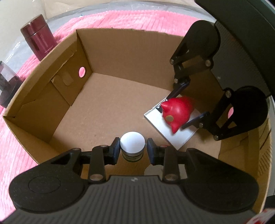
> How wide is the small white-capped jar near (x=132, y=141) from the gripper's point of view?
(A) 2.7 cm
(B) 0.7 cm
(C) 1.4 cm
(A)
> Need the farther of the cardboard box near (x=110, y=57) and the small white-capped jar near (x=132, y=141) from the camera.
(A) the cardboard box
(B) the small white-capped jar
(A)
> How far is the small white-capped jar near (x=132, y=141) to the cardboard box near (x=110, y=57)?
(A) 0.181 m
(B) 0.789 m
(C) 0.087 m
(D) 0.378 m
(A)
